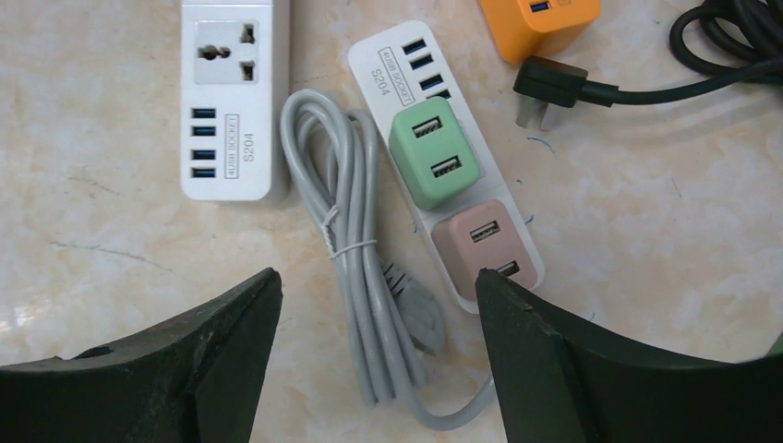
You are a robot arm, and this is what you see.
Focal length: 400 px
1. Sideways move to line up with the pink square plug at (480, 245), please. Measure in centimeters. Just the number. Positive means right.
4.0
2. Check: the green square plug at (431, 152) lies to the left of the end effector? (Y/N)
N
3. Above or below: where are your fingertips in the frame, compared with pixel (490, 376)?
above
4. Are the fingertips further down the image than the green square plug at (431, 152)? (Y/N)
Y
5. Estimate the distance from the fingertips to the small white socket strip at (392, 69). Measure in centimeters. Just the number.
12.1
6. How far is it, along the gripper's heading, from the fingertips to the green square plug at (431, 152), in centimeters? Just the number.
4.7
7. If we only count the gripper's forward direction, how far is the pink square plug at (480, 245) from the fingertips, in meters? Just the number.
0.017
